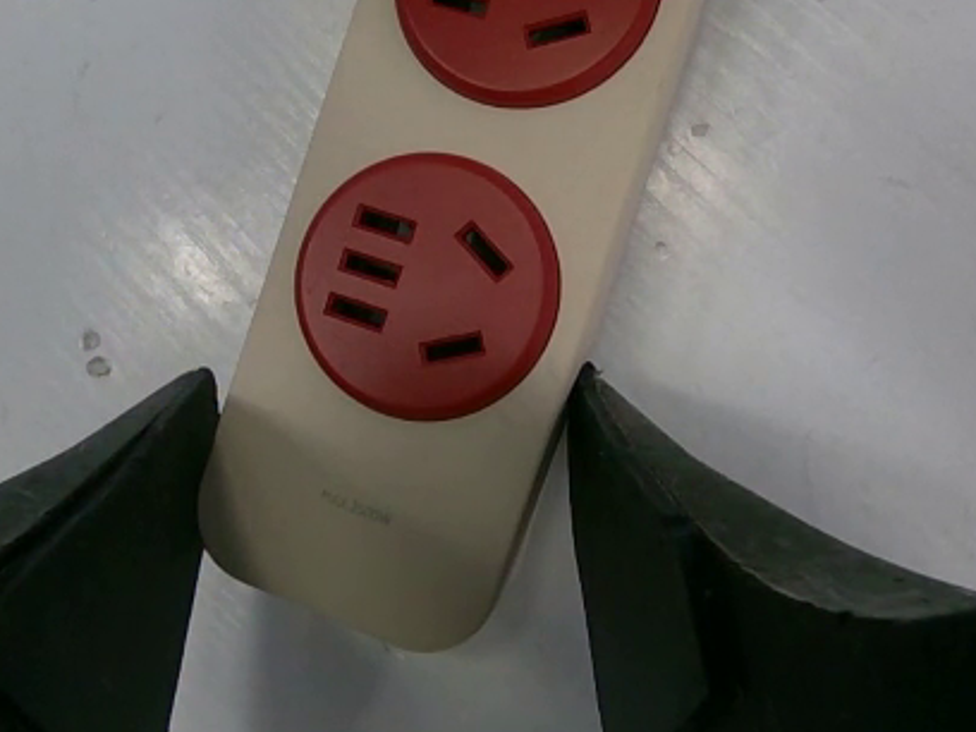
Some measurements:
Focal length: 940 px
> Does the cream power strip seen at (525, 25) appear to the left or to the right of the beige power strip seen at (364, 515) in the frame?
right
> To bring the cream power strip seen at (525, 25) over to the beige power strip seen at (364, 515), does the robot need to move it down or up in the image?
down
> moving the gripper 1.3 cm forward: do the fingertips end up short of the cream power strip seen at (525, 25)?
yes
